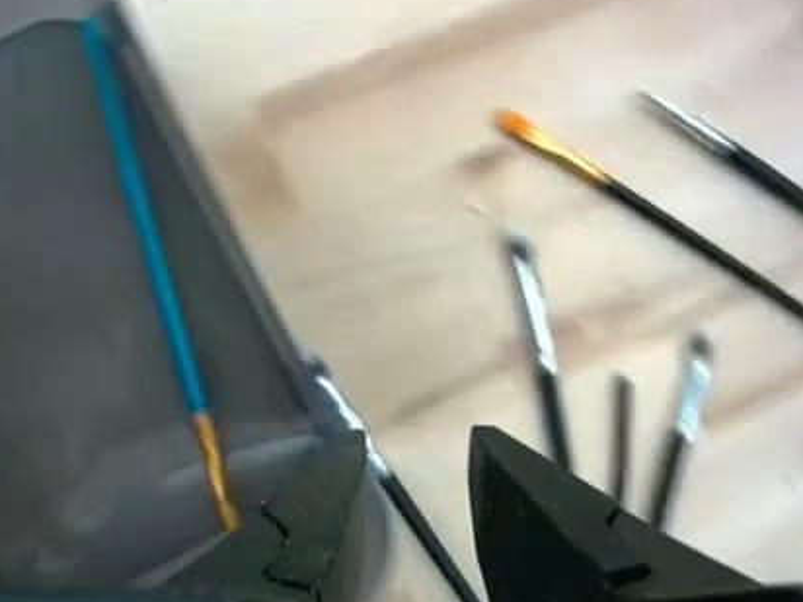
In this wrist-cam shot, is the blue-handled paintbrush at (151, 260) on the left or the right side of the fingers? left
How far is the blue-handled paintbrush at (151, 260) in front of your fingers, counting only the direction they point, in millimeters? 111
